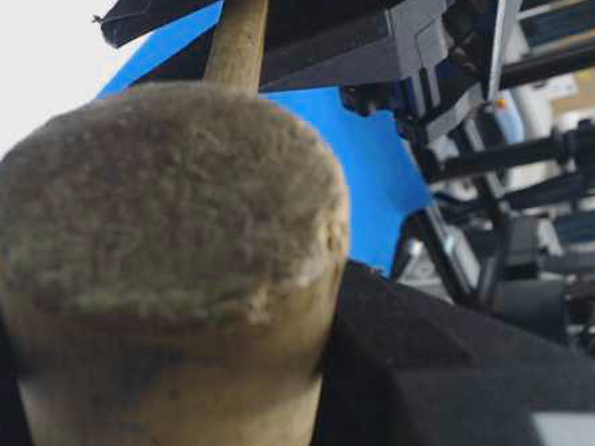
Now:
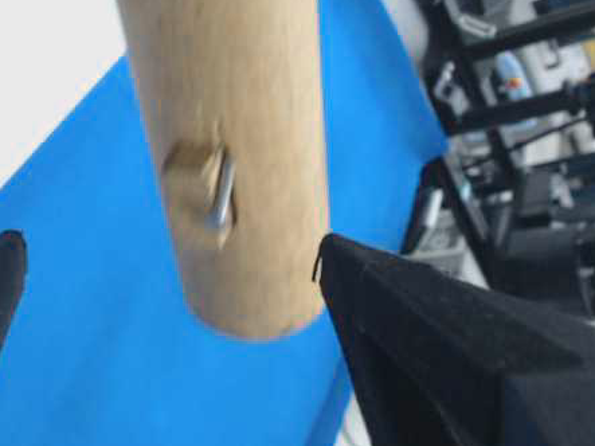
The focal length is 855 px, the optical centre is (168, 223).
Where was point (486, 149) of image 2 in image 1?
[472, 196]
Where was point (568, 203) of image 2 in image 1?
[557, 251]
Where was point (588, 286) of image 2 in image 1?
[578, 343]
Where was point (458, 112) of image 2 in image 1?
[442, 158]
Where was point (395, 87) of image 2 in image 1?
[374, 138]
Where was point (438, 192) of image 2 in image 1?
[420, 245]
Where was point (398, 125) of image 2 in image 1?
[377, 178]
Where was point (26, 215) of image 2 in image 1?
out of view
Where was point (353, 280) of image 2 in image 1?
on the gripper
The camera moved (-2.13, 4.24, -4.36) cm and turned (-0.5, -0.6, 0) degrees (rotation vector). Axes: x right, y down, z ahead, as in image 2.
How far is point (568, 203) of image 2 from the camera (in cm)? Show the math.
In image 1: (557, 251)
Lens distortion: small
With the camera's turn undone = (557, 251) rotated by (0.5, 0.6, 0) degrees = (568, 244)
Disparity in y = 244 − 203 = 41 px
Pixels from centre = 244 − 223 = 21 px
Depth = (focal length × move down − pixels from centre × move ahead) ÷ disparity = (855 × 4.24 − 21 × (-4.36)) ÷ 41 = (3625.2 − (-91.56)) ÷ 41 = 3716.76 ÷ 41 = 90.7 cm
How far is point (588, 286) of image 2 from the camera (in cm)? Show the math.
In image 1: (578, 343)
Lens distortion: small
With the camera's turn undone = (578, 343) rotated by (0.5, 0.6, 0) degrees = (589, 336)
Disparity in y = 336 − 286 = 50 px
Pixels from centre = 336 − 223 = 113 px
Depth = (focal length × move down − pixels from centre × move ahead) ÷ disparity = (855 × 4.24 − 113 × (-4.36)) ÷ 50 = (3625.2 − (-492.68)) ÷ 50 = 4117.88 ÷ 50 = 82.4 cm
